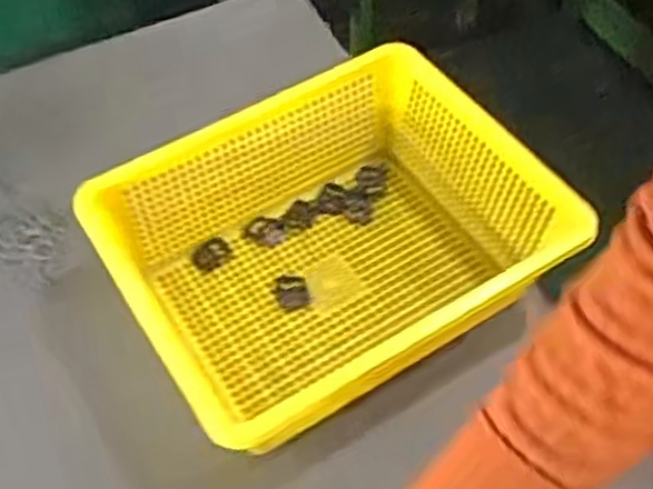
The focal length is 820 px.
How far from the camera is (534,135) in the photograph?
2.18 meters

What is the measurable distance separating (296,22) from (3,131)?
1.089 ft

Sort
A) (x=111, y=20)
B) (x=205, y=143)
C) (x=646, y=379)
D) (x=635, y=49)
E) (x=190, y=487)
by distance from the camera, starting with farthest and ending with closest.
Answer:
(x=635, y=49), (x=111, y=20), (x=205, y=143), (x=190, y=487), (x=646, y=379)

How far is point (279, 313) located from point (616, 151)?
1815mm

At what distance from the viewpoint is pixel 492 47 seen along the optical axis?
1987mm

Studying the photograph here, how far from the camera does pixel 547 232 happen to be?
0.61 m

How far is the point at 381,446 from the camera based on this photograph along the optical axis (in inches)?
22.58

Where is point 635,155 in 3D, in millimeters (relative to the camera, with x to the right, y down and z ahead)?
(835, -242, 2248)

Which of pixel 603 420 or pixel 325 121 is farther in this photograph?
pixel 325 121

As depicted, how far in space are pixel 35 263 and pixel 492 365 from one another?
1.247 ft

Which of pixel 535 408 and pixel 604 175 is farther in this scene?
pixel 604 175

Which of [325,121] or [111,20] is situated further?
[111,20]

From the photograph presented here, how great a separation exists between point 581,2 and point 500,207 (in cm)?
157.7

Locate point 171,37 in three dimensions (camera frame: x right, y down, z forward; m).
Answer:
(-0.164, -0.220, 0.865)

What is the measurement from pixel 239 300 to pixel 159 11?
4.888 ft

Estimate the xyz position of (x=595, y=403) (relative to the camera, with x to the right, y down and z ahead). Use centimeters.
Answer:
(12.0, 7.1, 37.1)

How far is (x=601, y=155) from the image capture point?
2237 millimetres

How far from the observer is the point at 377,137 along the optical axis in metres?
0.73

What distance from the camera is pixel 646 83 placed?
220.2 cm

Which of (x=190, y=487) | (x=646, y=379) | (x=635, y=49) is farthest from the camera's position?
(x=635, y=49)

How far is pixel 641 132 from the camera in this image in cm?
223.3

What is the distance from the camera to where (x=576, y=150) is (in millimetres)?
2207

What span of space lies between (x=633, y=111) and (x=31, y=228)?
1.89m
